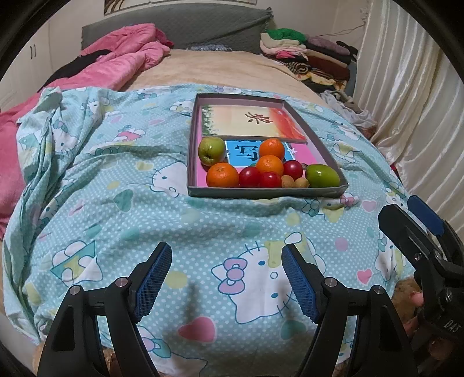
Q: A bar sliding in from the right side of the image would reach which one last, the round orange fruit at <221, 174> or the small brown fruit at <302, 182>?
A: the round orange fruit
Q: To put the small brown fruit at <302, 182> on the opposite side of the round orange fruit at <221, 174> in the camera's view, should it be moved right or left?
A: left
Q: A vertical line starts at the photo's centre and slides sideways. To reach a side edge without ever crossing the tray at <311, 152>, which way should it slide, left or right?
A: left
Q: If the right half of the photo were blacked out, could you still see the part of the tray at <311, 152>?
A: no
